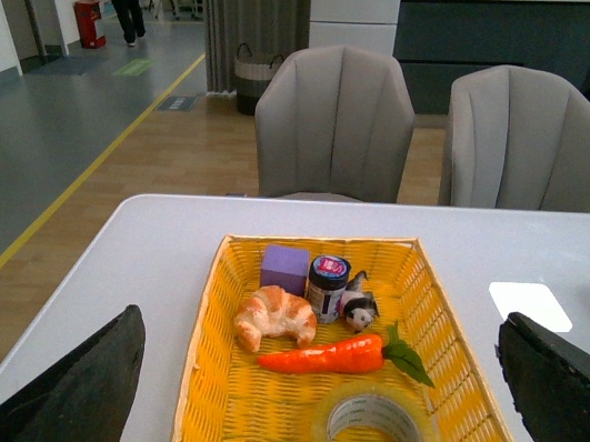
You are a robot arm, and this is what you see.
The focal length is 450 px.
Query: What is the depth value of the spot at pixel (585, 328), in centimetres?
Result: 59.9 cm.
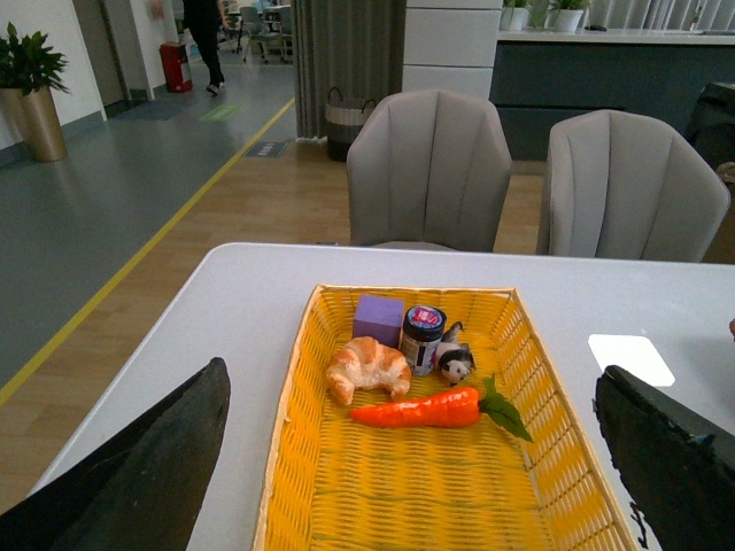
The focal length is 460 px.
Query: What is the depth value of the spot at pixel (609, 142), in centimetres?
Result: 114.5 cm.
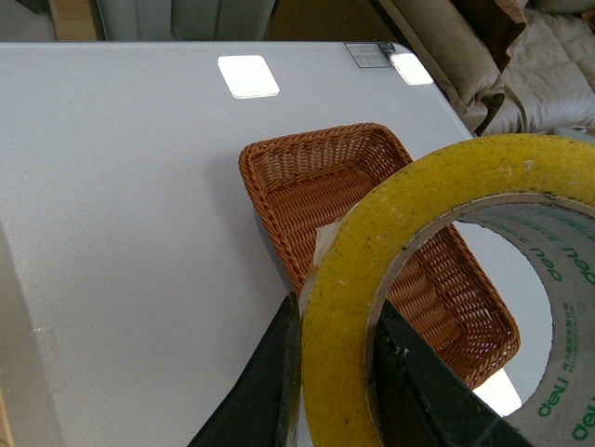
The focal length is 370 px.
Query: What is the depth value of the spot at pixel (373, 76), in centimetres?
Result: 73.0 cm.
